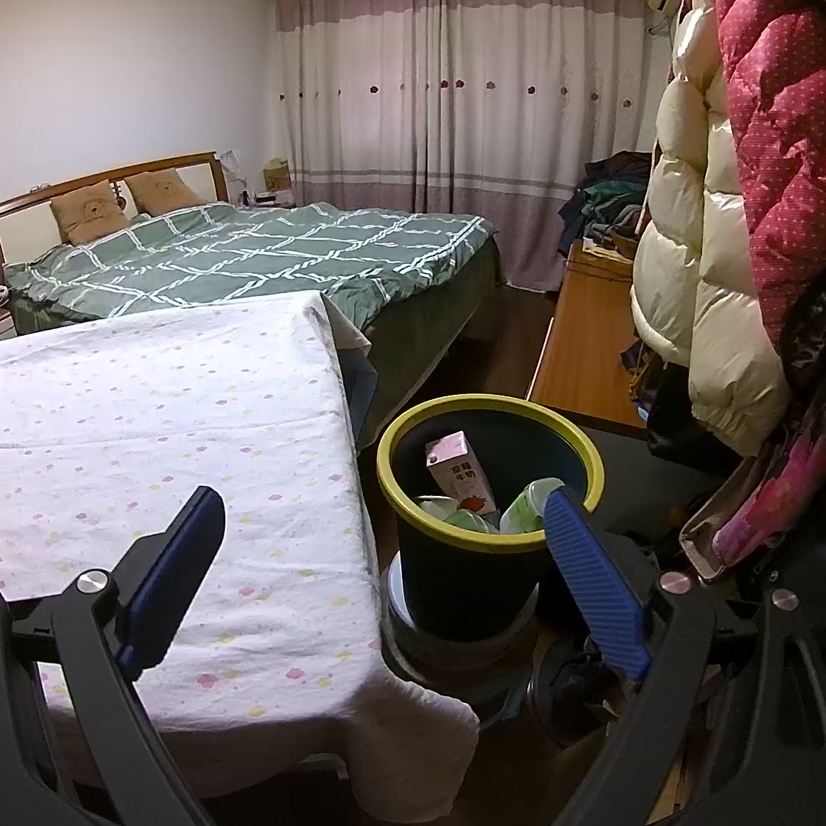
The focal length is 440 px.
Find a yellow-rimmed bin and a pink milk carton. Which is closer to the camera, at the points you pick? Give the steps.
Yellow-rimmed bin: at (467, 583), depth ≈ 39.9 cm
Pink milk carton: at (452, 461), depth ≈ 48.7 cm
Comparison: 39.9 < 48.7
Closer: yellow-rimmed bin
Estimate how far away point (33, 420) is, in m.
0.40
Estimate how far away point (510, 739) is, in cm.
64.7
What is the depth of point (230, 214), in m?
2.63
